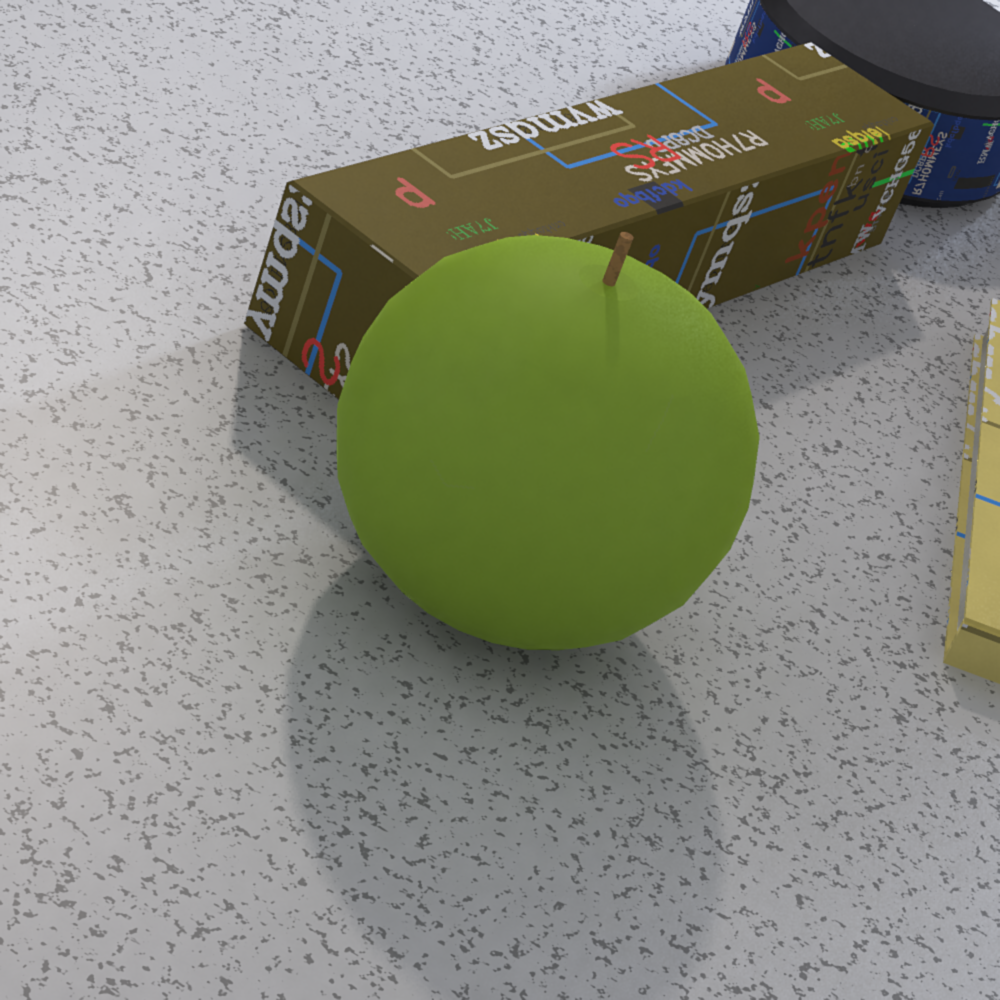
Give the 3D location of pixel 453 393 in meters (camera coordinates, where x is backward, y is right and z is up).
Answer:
(-0.496, -0.008, 0.019)

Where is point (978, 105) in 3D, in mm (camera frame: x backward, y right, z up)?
(-732, 125, 103)

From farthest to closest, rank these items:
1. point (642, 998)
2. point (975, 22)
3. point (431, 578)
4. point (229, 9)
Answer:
point (975, 22), point (229, 9), point (431, 578), point (642, 998)

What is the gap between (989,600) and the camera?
0.582 meters

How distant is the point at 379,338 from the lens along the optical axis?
514 mm

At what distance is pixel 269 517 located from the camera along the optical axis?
1.799ft

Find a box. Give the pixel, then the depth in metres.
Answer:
(593,172), 0.624 metres

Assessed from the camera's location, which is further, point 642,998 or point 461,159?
point 461,159

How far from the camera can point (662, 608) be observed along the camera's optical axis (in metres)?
0.517

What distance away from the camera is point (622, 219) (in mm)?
611

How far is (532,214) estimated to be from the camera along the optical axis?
600 mm

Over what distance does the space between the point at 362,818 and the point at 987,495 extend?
192mm

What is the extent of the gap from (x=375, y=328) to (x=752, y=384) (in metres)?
0.152

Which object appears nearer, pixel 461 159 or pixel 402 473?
pixel 402 473

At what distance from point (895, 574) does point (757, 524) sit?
0.103ft

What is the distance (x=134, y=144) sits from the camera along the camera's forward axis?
64.9cm

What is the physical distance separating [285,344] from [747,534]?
4.17 inches

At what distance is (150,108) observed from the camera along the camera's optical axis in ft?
2.181
